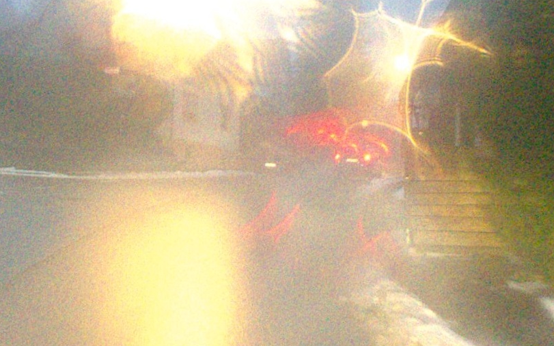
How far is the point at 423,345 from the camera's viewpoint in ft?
26.2

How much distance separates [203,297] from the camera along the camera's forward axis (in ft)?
34.7

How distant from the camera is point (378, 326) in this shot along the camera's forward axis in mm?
9186

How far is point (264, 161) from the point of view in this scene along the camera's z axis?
5337 cm

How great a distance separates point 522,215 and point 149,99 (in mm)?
33700

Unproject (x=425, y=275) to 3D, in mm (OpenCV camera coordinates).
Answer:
(1601, 1058, 12331)

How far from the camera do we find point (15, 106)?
3730 centimetres

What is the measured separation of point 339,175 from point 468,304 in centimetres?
3794

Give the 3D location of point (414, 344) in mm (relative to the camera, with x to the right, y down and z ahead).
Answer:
(971, 1166, 8062)

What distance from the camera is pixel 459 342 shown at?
315 inches

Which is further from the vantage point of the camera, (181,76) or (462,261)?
(181,76)

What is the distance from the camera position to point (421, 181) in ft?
53.8

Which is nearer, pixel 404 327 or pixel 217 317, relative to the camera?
pixel 404 327

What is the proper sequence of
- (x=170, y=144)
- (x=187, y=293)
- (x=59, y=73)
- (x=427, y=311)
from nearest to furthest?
(x=427, y=311), (x=187, y=293), (x=59, y=73), (x=170, y=144)

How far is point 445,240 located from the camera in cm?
1510

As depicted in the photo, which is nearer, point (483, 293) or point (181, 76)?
point (483, 293)

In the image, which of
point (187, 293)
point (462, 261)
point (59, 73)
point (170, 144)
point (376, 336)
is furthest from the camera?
point (170, 144)

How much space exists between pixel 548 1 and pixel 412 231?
5.55 meters

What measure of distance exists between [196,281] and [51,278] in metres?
1.54

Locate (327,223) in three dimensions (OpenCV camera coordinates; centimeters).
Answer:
(89, 87, 2010)

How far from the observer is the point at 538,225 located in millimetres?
12295

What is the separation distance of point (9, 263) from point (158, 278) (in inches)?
72.5

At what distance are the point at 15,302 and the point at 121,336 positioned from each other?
183 centimetres
